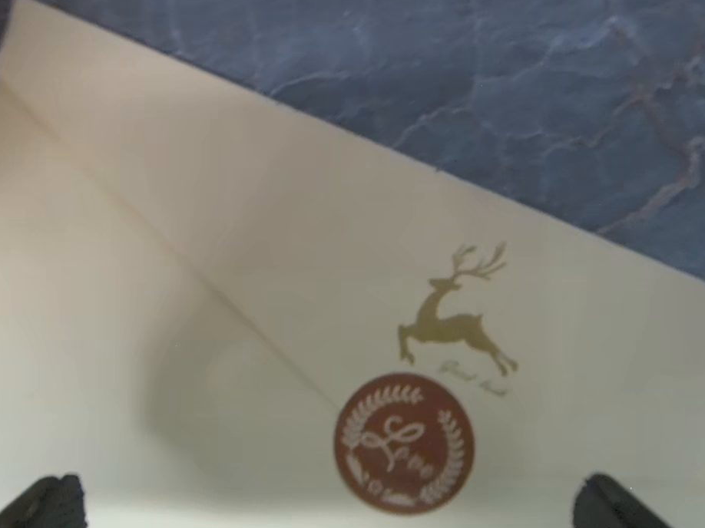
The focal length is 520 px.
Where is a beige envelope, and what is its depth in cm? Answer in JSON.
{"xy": [200, 260], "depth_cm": 11.3}
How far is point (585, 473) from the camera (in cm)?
11.1
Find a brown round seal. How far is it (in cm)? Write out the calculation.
Pixel: (405, 436)
Endpoints: (339, 418), (470, 470)
Size in the image = sqrt((470 - 339)^2 + (470 - 418)^2) = 141 px
True size ≈ 3.0 cm
Distance = focal length * true size / size in the image = 520 * 3.0 / 141 = 11.1 cm
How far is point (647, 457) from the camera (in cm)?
11.0
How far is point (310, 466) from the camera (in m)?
0.115
